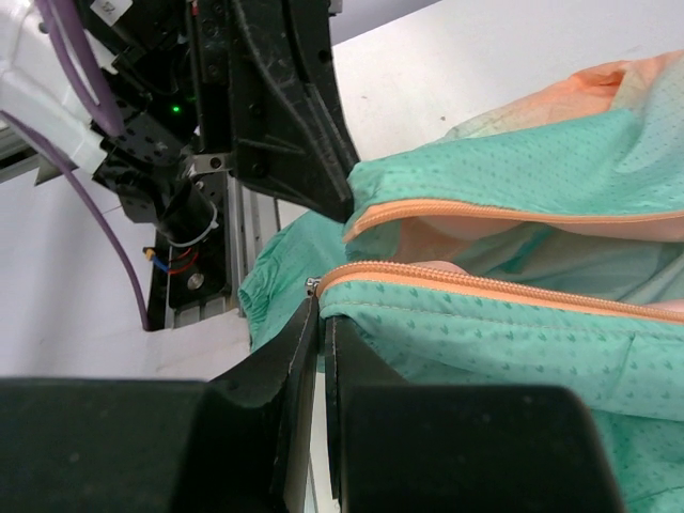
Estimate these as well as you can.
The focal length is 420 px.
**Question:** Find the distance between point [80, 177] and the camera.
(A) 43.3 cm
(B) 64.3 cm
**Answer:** (B)

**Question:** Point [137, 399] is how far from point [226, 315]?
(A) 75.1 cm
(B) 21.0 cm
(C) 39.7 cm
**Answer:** (C)

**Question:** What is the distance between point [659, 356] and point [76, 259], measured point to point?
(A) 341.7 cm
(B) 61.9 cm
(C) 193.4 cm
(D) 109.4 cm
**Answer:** (B)

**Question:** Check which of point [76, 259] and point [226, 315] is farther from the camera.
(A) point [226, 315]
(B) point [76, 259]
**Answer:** (B)

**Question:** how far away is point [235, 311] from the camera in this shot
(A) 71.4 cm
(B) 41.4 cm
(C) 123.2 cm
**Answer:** (B)

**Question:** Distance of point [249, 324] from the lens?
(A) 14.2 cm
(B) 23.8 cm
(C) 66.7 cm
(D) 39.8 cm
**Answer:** (D)

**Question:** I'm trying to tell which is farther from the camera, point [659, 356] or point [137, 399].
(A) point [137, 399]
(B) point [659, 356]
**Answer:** (B)

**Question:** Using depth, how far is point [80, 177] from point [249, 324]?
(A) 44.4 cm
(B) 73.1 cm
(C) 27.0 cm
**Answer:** (A)

